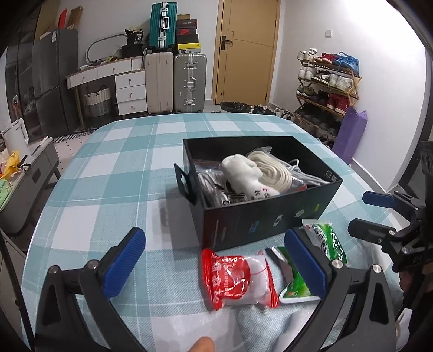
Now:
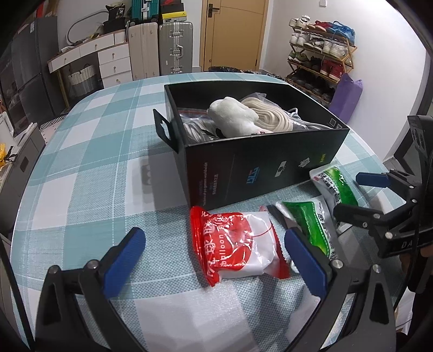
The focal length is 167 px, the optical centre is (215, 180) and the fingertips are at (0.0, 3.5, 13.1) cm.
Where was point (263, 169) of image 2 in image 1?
[262, 222]
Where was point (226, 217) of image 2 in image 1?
[231, 259]
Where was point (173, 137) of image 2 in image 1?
[190, 192]
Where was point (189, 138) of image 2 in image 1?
[203, 190]
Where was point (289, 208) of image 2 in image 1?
[282, 252]
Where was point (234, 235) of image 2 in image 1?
[236, 273]
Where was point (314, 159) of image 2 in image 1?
[308, 209]
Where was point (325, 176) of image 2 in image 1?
[316, 226]
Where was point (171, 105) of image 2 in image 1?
[189, 160]
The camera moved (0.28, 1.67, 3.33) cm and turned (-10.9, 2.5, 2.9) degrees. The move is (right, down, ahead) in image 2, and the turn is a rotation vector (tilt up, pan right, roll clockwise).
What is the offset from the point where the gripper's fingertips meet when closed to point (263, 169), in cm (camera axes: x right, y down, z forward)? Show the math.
Same point in image 1: (262, 222)
Lens distortion: too large to triangulate
Estimated depth ≈ 12.6 cm
Right of the camera = (x − centre x) × depth ÷ focal length = (263 − 215) × 12.6 ÷ 167 = 3.6 cm
Down from the camera = (y − centre y) × depth ÷ focal length = (169 − 180) × 12.6 ÷ 167 = -0.8 cm
From the fingertips = (right, down, depth) − fingertips = (3.6, -0.8, 12.6) − (0.0, 3.5, 13.1) = (3.6, -4.3, -0.5) cm
Between the fingers? no
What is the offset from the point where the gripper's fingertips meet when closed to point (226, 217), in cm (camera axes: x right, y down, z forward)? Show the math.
Same point in image 1: (231, 259)
Lens distortion: small
With the camera's turn undone = (231, 259) rotated by (10.9, -2.5, -2.9) degrees = (226, 222)
Parallax in y = 222 − 217 = 5 px, too small to triangulate
Estimated depth ≈ 11.5 cm
Right of the camera ≈ 0.8 cm
Down from the camera ≈ 2.7 cm
From the fingertips = (right, down, depth) − fingertips = (0.8, 2.7, 11.5) − (0.0, 3.5, 13.1) = (0.8, -0.8, -1.6) cm
Between the fingers? maybe
